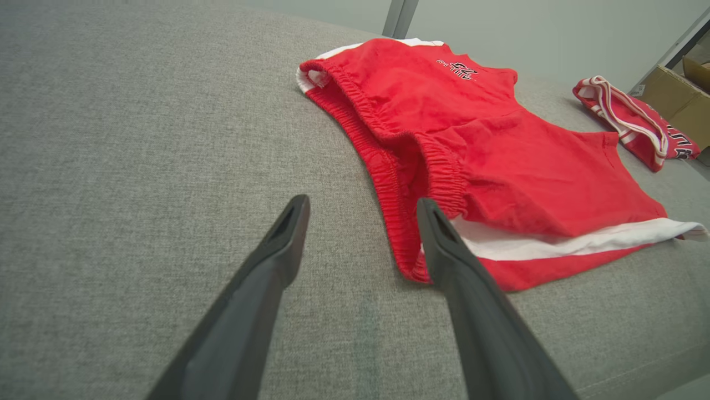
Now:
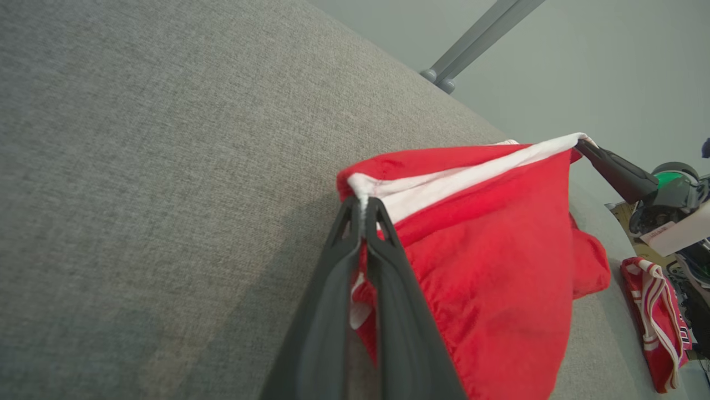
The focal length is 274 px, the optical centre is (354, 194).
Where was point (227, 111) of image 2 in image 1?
[213, 35]
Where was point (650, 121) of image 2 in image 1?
[589, 12]
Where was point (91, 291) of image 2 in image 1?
[162, 81]
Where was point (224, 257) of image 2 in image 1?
[223, 74]
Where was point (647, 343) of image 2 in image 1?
[622, 137]
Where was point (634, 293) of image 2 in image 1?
[594, 108]
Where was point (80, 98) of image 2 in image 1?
[142, 36]
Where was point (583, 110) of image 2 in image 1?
[524, 28]
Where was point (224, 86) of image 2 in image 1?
[209, 28]
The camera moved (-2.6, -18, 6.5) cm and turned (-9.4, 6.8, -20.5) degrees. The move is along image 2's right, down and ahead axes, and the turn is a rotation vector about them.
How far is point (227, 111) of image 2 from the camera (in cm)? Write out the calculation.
Same point in image 1: (213, 35)
Lens distortion: small
Corrected for the turn = (213, 35) rotated by (9.4, -6.8, 20.5) degrees = (235, -102)
Disparity in y = -102 - 111 = -213 px
Pixels from centre = -102 - 194 = -296 px
Depth = (focal length * move down - pixels from centre * move ahead) / disparity = (274 * (-18) - (-296) * 6.5) / (-213) = (-4932 - (-1924)) / (-213) = -3008 / (-213) = 14.1 cm
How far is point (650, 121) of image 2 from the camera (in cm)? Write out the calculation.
Same point in image 1: (589, 12)
Lens distortion: too large to triangulate
Estimated depth ≈ 61.3 cm
